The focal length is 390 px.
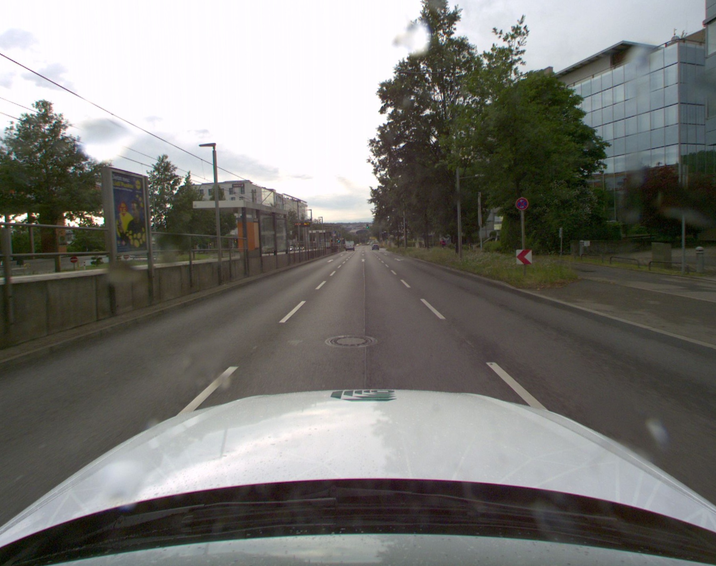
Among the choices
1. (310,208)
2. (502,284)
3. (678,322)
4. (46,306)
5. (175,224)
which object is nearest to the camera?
(46,306)

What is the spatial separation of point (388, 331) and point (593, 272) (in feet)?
42.3

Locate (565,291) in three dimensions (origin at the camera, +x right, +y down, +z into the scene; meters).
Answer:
(6.00, 0.22, 11.37)

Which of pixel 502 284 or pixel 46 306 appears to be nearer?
pixel 46 306

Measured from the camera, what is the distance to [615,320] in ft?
24.5

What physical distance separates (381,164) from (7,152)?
27614mm

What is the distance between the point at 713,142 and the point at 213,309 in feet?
89.3

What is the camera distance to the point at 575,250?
25.5 m

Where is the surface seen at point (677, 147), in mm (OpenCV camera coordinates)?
(29623, -12395, 35074)

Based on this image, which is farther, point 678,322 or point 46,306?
point 678,322

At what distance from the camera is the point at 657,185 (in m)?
31.4

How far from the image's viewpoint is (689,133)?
34295mm

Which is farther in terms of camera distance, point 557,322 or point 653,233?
point 653,233

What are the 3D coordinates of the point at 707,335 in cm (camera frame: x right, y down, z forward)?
(537, 77, 612)

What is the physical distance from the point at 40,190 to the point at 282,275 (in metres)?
22.8

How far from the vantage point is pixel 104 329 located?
7171 mm

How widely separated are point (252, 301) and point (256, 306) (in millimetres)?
921

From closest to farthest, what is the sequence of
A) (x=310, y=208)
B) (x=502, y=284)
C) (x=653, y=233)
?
(x=502, y=284) < (x=653, y=233) < (x=310, y=208)

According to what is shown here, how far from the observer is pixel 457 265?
69.3 ft

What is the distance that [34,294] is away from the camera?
20.8 feet

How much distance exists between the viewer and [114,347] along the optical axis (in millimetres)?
6287

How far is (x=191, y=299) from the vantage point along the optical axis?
423 inches

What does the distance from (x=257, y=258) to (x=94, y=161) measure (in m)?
22.9
